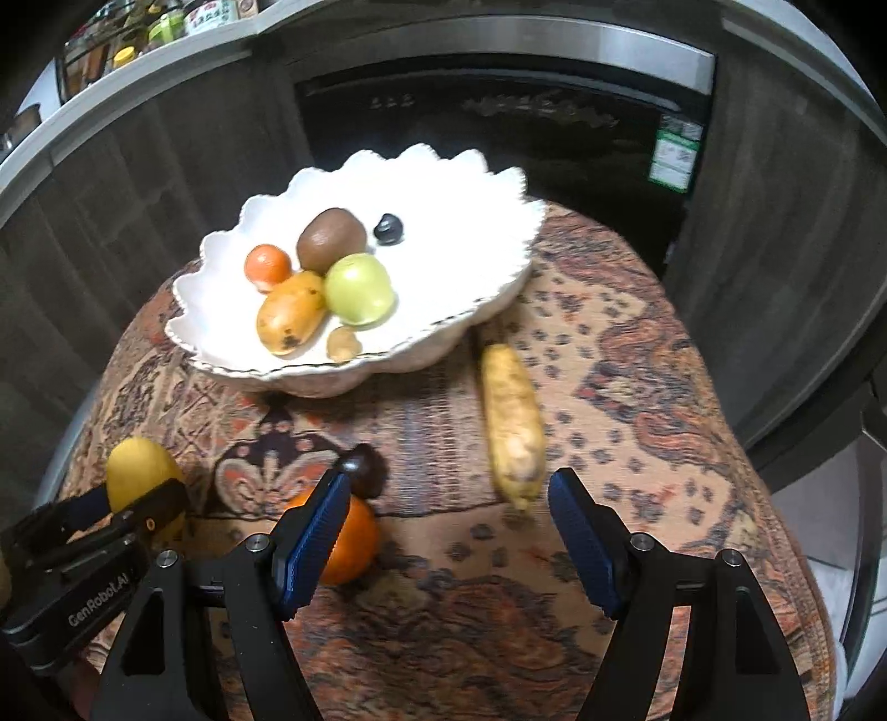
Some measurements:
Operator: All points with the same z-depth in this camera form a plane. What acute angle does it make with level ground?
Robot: 38 degrees
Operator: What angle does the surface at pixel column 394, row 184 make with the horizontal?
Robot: 46 degrees
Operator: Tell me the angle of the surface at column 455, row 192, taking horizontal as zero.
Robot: 48 degrees
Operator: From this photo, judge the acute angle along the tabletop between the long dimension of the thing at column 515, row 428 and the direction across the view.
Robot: 87 degrees
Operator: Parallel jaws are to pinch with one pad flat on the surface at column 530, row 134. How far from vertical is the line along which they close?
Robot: 90 degrees
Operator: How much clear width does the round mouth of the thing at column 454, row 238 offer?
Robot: 274 millimeters
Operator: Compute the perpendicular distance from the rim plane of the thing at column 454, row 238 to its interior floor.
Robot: 62 millimeters
